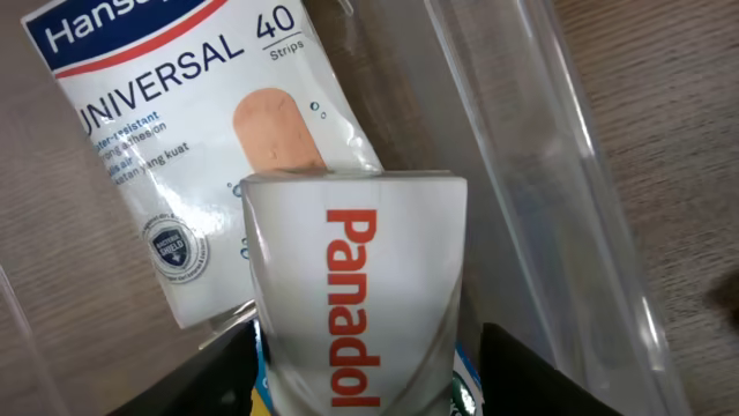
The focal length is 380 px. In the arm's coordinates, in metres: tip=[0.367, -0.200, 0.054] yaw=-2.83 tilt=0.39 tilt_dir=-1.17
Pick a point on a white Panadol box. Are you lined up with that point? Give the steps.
White Panadol box: pixel (352, 301)
Going straight down, the gripper lands at: (366, 341)
Error right in the image ≈ -0.002 m
Error up in the image ≈ 0.015 m
Image right, in the arm's axes = (cos(yaw), sin(yaw)) = (cos(-2.83), sin(-2.83)) = (-0.952, -0.307)
Image up, in the arm's axes = (-sin(yaw), cos(yaw)) = (0.307, -0.952)
Move = error right * image right + error up * image up = -0.002 * (-0.952, -0.307) + 0.015 * (0.307, -0.952) = (0.007, -0.014) m
New position = tip + move = (0.367, -0.200) + (0.007, -0.014) = (0.374, -0.214) m
Length of the move = sqrt(0.007^2 + (-0.014)^2) = 0.016 m
Lined up (within 0.02 m)? 0.016 < 0.02, so yes
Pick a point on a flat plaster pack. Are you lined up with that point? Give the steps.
Flat plaster pack: pixel (174, 149)
Going straight down, the gripper lands at: (366, 341)
Error right in the image ≈ -0.055 m
Error up in the image ≈ 0.049 m
Image right, in the arm's axes = (cos(yaw), sin(yaw)) = (cos(-2.83), sin(-2.83)) = (-0.952, -0.307)
Image up, in the arm's axes = (-sin(yaw), cos(yaw)) = (0.307, -0.952)
Move = error right * image right + error up * image up = -0.055 * (-0.952, -0.307) + 0.049 * (0.307, -0.952) = (0.067, -0.030) m
New position = tip + move = (0.367, -0.200) + (0.067, -0.030) = (0.434, -0.230) m
Length of the move = sqrt(0.067^2 + (-0.030)^2) = 0.073 m
Lined up (within 0.02 m)? 0.073 >= 0.02, so no
